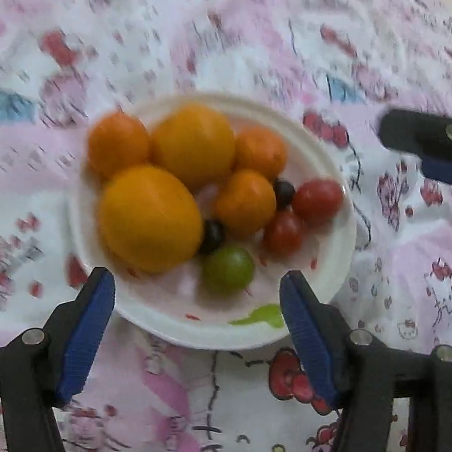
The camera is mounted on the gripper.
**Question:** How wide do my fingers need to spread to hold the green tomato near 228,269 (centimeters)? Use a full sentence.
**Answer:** The physical width of the green tomato near 228,269 comes out to 4 centimeters.

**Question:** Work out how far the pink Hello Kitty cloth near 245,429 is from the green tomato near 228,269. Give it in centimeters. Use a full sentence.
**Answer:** The estimated distance from the green tomato near 228,269 to the pink Hello Kitty cloth near 245,429 is 11 centimeters.

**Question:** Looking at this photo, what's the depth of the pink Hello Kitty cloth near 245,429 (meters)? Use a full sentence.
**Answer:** In this image, the depth of the pink Hello Kitty cloth near 245,429 is roughly 0.16 meters.

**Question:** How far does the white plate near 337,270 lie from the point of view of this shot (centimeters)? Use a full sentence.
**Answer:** The depth of the white plate near 337,270 is 19 centimeters.

